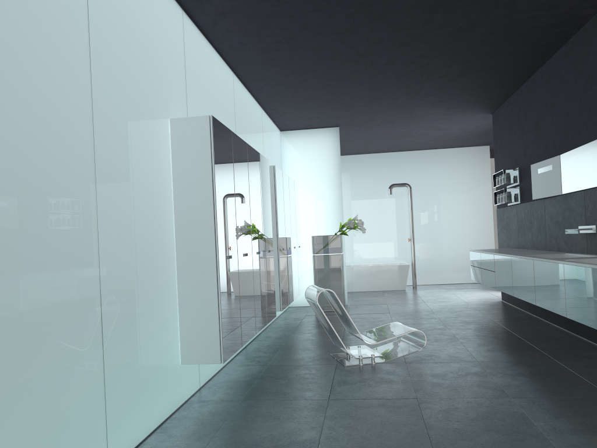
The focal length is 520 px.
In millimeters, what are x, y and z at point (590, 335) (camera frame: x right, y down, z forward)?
(3590, 1228, 6360)

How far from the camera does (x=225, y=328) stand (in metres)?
4.69

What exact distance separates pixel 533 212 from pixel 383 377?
4.54 m

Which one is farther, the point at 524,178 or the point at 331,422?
the point at 524,178

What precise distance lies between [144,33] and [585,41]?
199 inches

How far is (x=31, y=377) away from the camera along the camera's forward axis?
2597 millimetres

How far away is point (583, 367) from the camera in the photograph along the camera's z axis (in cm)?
523

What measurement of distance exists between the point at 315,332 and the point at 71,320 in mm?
5262

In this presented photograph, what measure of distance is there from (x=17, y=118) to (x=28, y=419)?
1.50 meters

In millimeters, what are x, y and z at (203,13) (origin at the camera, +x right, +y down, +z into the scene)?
(-969, -2270, 5284)

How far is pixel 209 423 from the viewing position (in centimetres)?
410

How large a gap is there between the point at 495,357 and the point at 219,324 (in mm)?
3197

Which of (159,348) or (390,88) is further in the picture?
(390,88)

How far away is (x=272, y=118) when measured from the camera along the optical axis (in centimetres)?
992

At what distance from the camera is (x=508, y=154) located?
9.53 meters

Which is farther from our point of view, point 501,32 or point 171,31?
point 501,32

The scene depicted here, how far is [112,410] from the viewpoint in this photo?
3392 mm

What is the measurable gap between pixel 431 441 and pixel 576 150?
4557 millimetres

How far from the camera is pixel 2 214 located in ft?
8.02

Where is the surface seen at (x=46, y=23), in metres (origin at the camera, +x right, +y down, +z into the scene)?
(-1.40, -1.18, 2.88)

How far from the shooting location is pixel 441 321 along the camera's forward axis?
8388 mm

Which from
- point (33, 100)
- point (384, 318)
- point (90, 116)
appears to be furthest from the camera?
point (384, 318)

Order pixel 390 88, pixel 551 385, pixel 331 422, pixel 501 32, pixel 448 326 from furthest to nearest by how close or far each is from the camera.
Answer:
pixel 390 88 → pixel 448 326 → pixel 501 32 → pixel 551 385 → pixel 331 422
